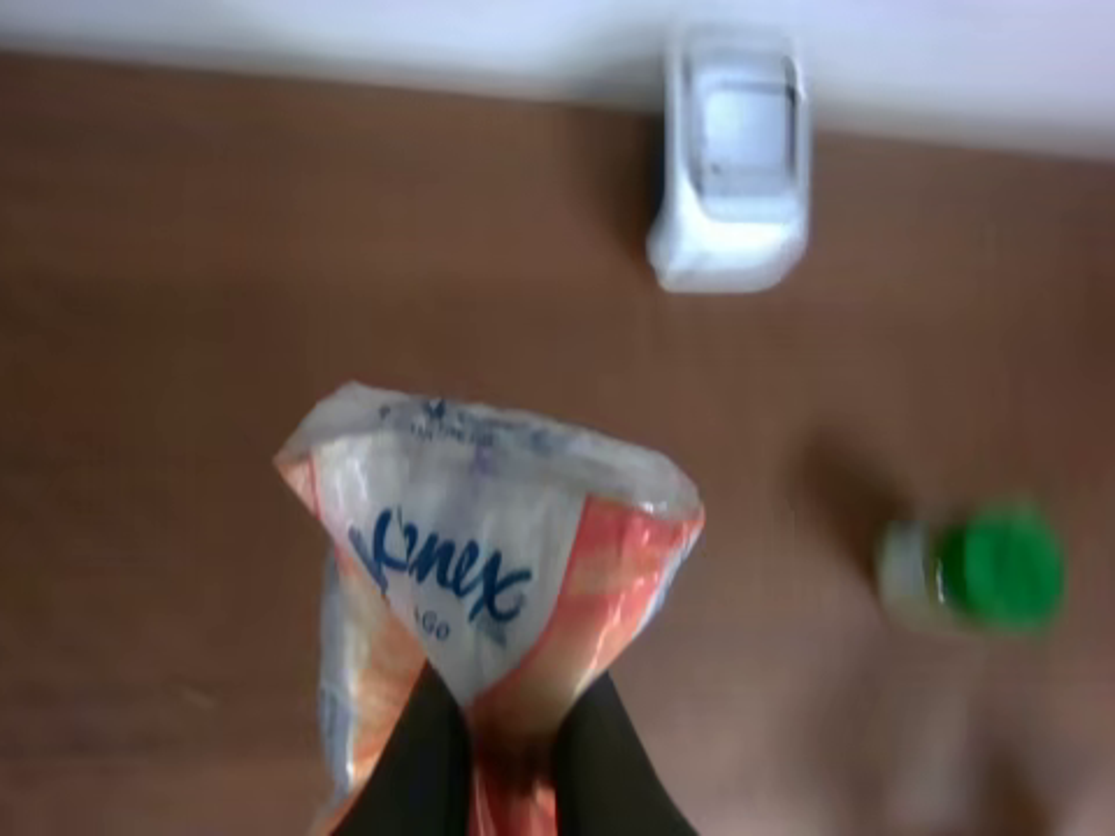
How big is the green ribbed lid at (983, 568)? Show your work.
Physical span ≈ 6.9 cm
Edges: (939, 568), (1062, 568)
Span in the image = 1062 - 939 = 123 px
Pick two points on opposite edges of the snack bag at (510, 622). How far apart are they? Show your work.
Physical span ≈ 4.6 cm
Edges: (478, 407), (530, 751)
Span in the image = √((530 - 478)² + (751 - 407)²) = 348 px
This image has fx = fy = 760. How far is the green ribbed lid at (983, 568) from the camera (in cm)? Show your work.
Distance = focal length × physical span / span in the image = 760 × 6.9 / 123 = 42.6 cm
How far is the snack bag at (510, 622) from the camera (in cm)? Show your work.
Distance = focal length × physical span / span in the image = 760 × 4.6 / 348 = 10.0 cm
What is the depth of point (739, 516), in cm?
48.0
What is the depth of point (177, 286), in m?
0.440
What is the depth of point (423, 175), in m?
0.483
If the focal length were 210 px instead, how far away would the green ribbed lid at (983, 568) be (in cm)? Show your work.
Distance = focal length × physical span / span in the image = 210 × 6.9 / 123 = 11.8 cm
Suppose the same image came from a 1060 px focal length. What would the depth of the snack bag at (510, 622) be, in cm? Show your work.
Distance = focal length × physical span / span in the image = 1060 × 4.6 / 348 = 14.0 cm
